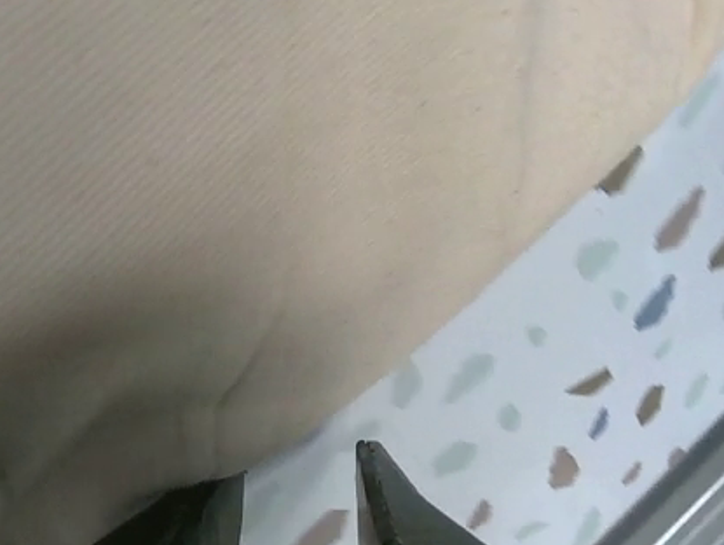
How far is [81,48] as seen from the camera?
97mm

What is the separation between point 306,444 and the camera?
15.6 cm

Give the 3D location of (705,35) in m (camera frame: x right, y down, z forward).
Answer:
(0.083, -0.057, 0.172)

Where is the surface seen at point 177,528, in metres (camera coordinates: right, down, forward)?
(-0.026, 0.036, 0.091)

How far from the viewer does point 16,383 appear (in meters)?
0.106

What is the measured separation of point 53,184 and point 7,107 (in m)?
0.012

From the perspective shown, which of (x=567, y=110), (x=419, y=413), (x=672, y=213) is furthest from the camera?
(x=672, y=213)

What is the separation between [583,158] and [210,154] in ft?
0.302

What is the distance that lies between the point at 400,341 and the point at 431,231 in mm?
28

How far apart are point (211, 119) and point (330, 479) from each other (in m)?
0.095

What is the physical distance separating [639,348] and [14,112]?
18.7 centimetres

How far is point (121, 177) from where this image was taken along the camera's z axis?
0.104 m

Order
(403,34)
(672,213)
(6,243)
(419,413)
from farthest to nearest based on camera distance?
(672,213), (419,413), (403,34), (6,243)

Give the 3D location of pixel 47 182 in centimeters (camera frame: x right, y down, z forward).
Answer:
(-4.6, -1.3, 9.9)

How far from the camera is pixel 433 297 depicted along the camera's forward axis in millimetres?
152

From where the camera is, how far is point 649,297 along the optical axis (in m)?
0.206

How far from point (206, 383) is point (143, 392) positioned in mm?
12

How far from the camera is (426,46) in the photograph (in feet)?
0.412

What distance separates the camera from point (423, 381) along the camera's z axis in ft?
0.555

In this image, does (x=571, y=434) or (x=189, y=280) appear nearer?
(x=189, y=280)

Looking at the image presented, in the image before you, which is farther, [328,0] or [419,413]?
[419,413]

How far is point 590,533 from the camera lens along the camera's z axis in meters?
0.247
